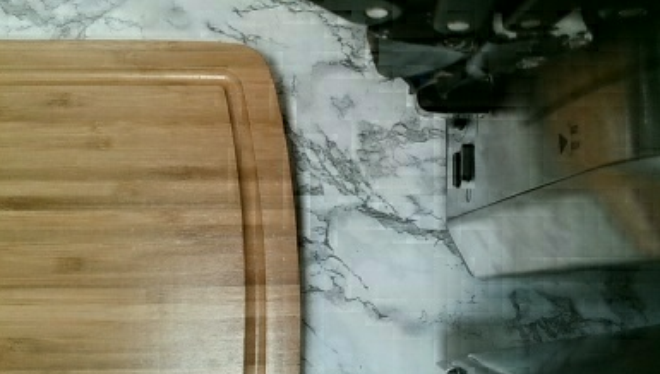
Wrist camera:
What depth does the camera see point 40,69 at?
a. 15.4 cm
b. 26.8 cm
b
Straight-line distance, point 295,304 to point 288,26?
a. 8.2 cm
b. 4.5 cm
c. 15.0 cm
c
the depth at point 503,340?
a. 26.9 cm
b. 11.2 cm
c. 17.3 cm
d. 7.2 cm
a
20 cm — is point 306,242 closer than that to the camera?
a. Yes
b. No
b
